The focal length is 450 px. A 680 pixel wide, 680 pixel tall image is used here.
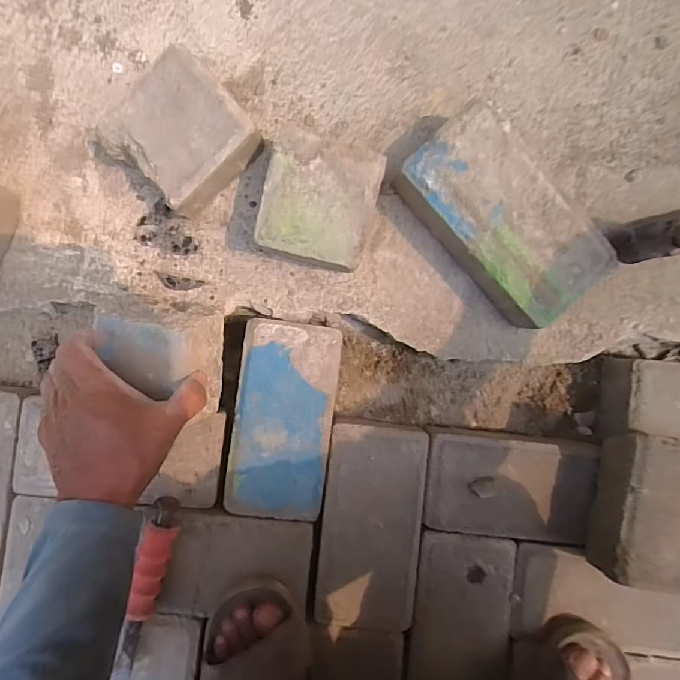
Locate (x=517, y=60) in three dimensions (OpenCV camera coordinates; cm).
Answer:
(18.4, -28.9, 46.6)

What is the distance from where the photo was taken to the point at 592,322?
49.7 cm

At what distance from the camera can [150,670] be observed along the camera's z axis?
1.546ft

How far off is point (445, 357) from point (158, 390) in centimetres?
29.7

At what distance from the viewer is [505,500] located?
0.49 m

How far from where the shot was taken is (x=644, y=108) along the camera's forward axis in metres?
0.47

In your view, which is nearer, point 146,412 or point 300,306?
point 146,412

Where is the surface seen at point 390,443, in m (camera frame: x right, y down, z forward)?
(0.054, 0.111, 0.483)

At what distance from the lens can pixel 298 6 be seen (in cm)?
46.1

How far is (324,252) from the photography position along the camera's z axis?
1.377 ft

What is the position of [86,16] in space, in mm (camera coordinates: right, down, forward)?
(-258, -328, 458)

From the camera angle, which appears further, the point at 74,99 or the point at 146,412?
the point at 74,99

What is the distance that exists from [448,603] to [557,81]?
0.56 m

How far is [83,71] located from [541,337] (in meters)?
0.56

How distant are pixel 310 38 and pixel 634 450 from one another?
522 millimetres

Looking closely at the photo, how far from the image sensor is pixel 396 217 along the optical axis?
1.569ft

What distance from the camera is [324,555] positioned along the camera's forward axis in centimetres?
48.1

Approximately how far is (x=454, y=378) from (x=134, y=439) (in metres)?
0.35

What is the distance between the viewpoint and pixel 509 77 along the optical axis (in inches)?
18.41

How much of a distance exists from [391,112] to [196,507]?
0.47m

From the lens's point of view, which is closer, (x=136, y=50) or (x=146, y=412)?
(x=146, y=412)
